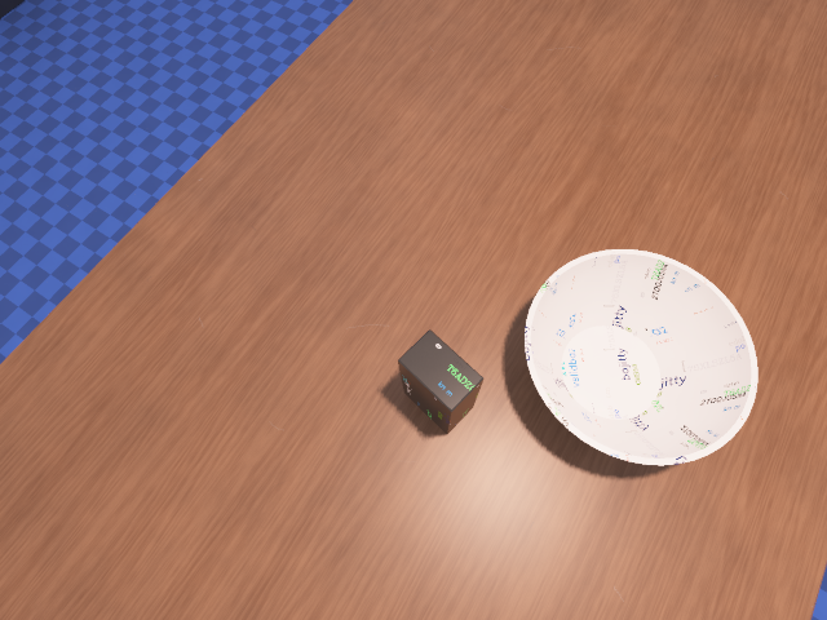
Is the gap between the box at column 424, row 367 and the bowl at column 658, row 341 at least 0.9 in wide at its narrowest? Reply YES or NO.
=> YES.
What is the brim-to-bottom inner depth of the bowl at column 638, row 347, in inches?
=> Roughly 2.0 in.
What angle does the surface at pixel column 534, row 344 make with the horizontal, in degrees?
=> Roughly 62°.
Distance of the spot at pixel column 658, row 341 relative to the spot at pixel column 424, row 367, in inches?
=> Roughly 7.3 in.
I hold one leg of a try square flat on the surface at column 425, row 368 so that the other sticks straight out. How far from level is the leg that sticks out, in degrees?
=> Roughly 90°.
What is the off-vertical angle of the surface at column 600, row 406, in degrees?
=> Roughly 90°.
